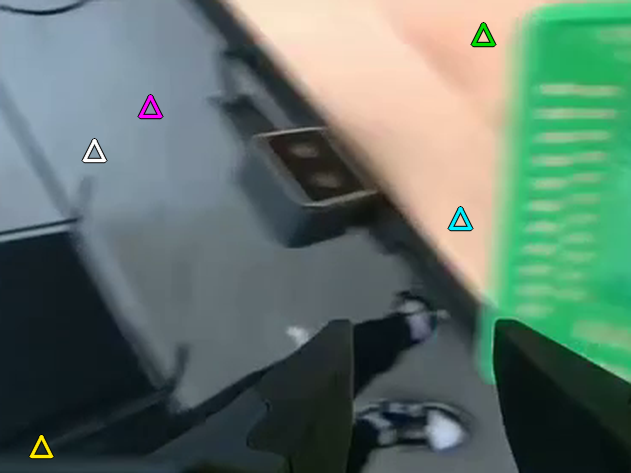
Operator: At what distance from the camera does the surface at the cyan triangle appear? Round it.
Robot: 0.2 metres, roughly.
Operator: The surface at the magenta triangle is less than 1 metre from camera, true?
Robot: no
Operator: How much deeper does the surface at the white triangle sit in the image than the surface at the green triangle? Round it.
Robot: 1.6 metres farther.
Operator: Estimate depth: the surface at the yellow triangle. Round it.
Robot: I'd estimate 1.8 metres.
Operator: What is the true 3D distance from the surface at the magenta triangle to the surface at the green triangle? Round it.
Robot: It's about 1.5 metres.
